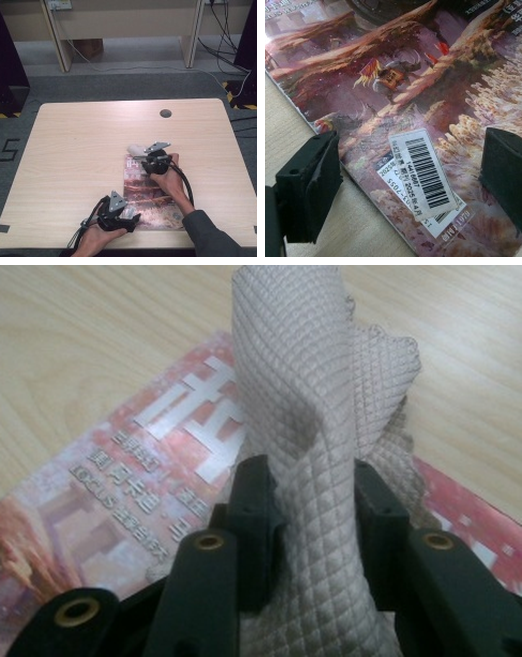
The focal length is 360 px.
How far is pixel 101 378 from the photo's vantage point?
0.487 feet

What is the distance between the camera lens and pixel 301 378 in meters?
0.085

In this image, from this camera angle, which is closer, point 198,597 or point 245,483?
point 198,597

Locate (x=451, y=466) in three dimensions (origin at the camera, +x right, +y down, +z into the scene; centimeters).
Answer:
(7.1, 0.2, 13.0)

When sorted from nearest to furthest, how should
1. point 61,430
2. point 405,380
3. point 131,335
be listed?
point 405,380, point 61,430, point 131,335

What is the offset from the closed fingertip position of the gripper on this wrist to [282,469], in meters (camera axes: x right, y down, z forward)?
(-0.006, -0.004, -0.027)

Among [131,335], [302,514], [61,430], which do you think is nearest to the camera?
[302,514]

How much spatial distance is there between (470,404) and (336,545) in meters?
0.110

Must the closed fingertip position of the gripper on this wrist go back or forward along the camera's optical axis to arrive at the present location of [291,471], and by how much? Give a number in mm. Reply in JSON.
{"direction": "back", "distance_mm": 32}

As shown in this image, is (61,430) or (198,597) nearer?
(198,597)

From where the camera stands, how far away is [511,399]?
5.70 inches

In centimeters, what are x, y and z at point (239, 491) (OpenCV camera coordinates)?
(-0.5, 0.7, 7.8)

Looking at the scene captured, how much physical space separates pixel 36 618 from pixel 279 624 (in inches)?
1.64

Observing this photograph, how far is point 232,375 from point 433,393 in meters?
0.083

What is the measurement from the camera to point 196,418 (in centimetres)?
13.2

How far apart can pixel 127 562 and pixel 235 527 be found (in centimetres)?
5.5

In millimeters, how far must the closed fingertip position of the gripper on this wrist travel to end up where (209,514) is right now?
30

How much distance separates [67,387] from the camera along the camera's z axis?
5.77 inches

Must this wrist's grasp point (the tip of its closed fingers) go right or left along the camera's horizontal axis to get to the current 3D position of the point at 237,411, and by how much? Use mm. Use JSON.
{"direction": "left", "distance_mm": 20}

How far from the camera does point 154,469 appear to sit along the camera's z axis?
122mm

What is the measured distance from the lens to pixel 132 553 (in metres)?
0.109

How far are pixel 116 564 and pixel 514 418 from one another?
0.518 feet

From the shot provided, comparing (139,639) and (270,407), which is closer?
(139,639)

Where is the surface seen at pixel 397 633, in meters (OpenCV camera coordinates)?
(0.027, 0.034, 0.069)

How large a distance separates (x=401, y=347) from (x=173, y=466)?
0.281 feet

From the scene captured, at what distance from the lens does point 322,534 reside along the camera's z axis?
71 mm

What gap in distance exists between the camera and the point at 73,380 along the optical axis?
0.486 ft
